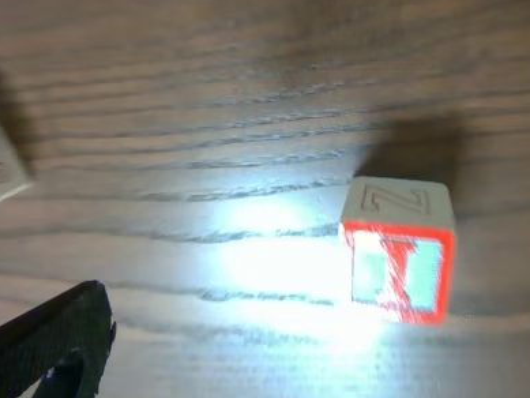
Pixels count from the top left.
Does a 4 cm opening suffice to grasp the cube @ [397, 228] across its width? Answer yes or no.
Yes.
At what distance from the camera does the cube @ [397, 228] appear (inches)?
I'd say 4.4 in.
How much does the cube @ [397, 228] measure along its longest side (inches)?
Approximately 1.5 in.
